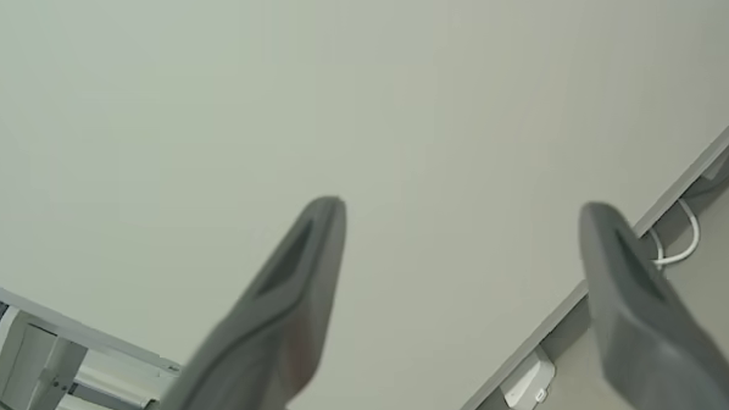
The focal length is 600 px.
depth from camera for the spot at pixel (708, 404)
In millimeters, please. 61
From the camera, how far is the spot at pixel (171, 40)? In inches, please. 28.1
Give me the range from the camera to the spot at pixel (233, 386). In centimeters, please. 7.7
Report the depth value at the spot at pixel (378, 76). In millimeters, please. 706
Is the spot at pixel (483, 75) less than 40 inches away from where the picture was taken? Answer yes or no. yes
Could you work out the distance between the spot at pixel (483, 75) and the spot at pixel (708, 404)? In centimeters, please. 66.2
